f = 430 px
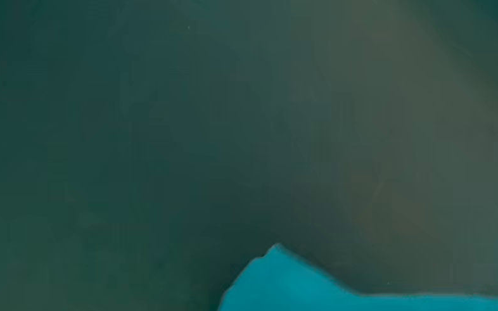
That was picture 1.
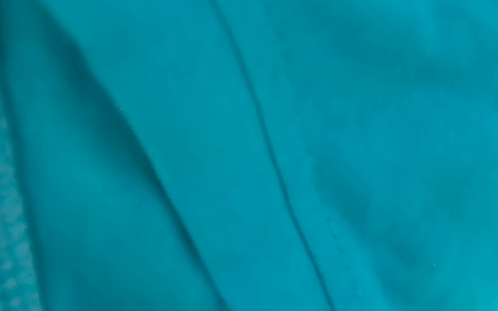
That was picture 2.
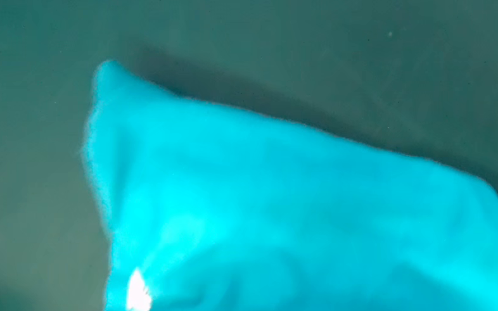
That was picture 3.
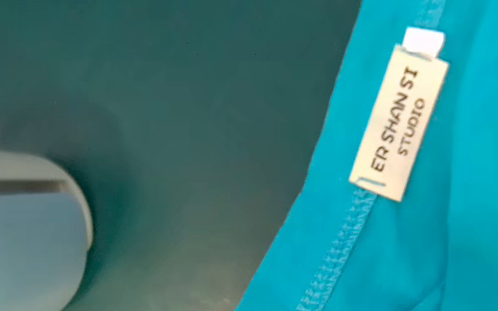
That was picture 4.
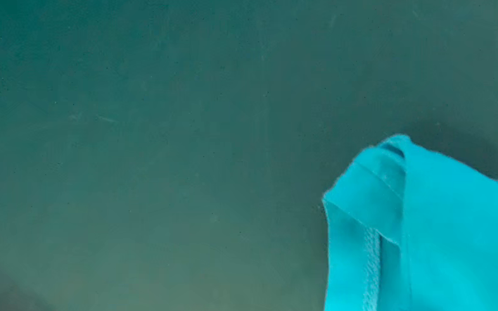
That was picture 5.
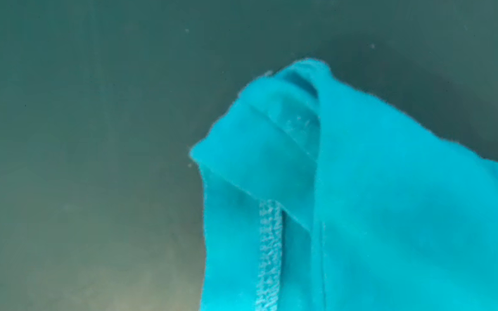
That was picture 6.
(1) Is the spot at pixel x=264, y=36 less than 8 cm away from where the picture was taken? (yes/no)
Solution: no
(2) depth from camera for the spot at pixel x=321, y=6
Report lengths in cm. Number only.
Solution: 12.7
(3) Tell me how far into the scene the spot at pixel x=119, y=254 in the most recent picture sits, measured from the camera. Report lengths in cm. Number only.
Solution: 14.1
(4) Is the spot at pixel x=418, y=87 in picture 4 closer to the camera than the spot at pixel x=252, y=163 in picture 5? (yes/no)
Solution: yes
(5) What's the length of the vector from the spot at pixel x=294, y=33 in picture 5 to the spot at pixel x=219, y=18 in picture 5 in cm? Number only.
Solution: 3.7
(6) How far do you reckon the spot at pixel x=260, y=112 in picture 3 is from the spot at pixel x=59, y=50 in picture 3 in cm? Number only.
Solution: 8.5
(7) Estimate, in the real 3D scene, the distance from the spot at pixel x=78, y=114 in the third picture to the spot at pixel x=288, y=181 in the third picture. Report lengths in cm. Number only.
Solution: 9.3
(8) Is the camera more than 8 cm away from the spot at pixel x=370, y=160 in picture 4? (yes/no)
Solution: yes
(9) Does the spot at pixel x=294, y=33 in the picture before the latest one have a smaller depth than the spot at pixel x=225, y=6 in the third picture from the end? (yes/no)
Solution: no
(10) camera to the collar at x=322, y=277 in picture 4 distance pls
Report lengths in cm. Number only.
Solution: 11.6
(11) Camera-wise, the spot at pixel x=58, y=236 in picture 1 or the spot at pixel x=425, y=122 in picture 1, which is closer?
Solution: spot at pixel x=58, y=236 in picture 1
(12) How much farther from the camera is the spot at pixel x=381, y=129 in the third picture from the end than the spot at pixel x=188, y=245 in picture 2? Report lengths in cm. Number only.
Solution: 4.3
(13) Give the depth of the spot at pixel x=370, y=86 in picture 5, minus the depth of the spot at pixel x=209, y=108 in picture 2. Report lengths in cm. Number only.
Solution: 12.1
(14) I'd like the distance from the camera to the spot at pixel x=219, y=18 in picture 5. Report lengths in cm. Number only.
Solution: 22.0
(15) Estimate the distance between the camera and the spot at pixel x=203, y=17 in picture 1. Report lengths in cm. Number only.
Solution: 32.9
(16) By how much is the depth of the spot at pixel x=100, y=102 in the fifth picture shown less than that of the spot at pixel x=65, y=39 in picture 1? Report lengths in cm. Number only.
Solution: 6.8
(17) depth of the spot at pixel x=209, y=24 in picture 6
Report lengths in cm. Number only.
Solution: 13.4
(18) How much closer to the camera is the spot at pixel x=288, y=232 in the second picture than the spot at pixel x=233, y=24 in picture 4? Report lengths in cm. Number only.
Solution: 6.6
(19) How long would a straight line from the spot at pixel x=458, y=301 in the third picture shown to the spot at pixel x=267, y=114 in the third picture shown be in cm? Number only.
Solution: 9.8
